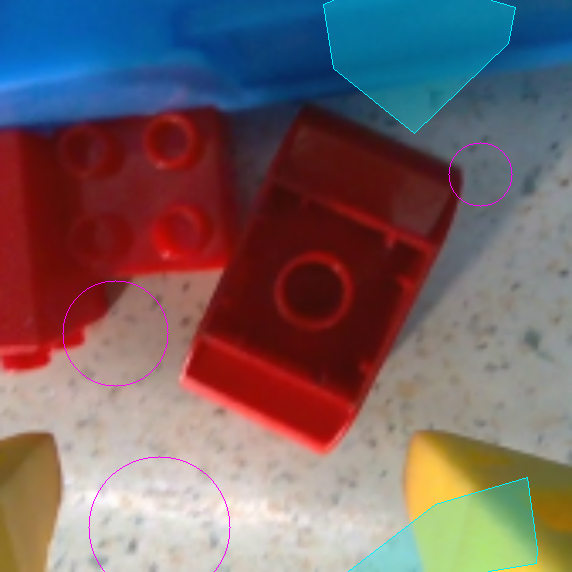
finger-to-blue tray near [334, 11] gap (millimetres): 70
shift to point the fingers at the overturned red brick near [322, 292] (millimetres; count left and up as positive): [-16, 23]
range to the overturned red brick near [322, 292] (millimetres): 98
